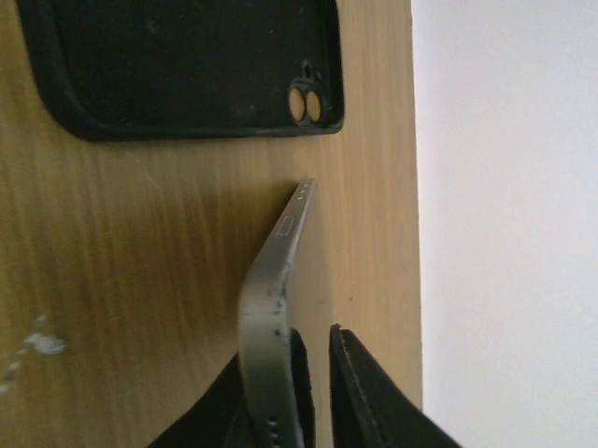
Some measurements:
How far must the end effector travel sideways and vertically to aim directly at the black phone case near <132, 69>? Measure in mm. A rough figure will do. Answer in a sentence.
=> Pointing the fingers straight at the black phone case near <132, 69> calls for a shift of 48 mm to the left and 66 mm up.
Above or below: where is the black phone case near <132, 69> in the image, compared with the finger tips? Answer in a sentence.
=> The black phone case near <132, 69> appears above the finger tips in the image.
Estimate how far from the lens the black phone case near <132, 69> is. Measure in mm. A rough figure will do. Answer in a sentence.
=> The black phone case near <132, 69> sits 103 mm from the camera.
